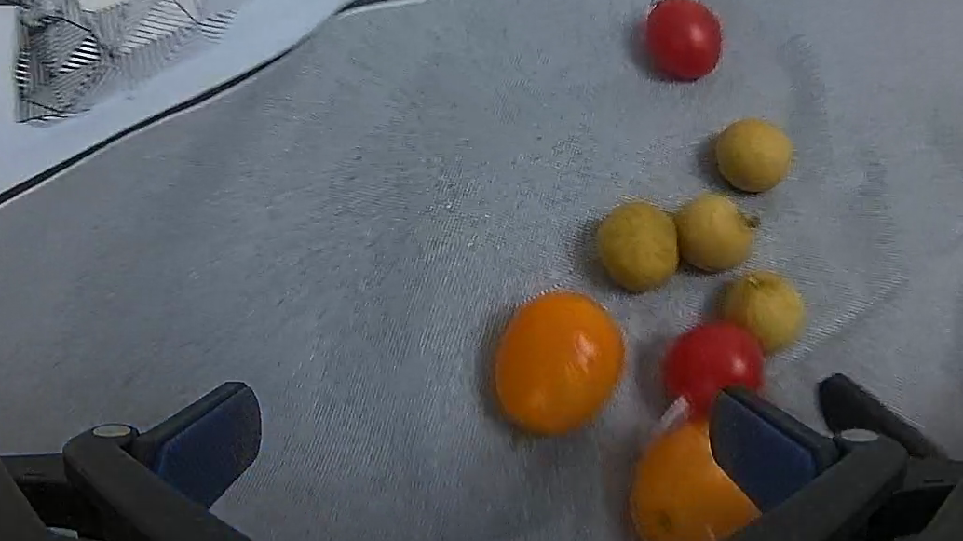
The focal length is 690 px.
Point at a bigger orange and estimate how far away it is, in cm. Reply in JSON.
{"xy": [562, 352], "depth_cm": 18.1}
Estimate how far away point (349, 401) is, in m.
0.197
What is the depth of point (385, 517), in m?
0.180
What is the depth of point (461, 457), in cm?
18.8
